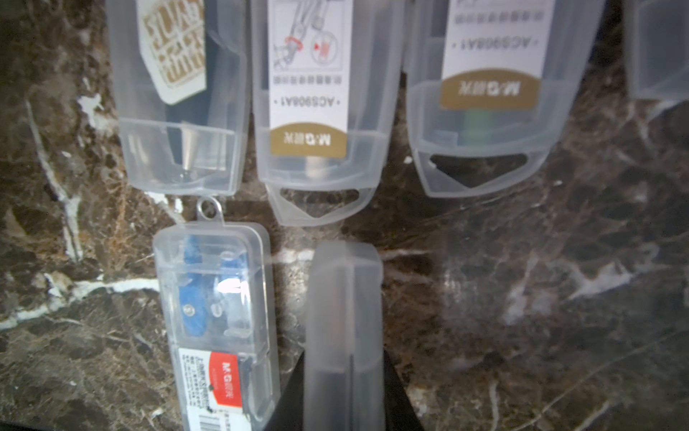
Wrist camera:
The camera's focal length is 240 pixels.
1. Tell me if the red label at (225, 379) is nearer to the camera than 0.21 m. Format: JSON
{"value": true}
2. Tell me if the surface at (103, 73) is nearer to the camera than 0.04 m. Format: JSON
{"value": false}
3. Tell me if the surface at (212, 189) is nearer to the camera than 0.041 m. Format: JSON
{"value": false}
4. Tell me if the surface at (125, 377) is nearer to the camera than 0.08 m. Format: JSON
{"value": false}
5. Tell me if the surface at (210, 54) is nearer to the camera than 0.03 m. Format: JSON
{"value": false}
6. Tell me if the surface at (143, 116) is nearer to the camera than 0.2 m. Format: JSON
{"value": true}
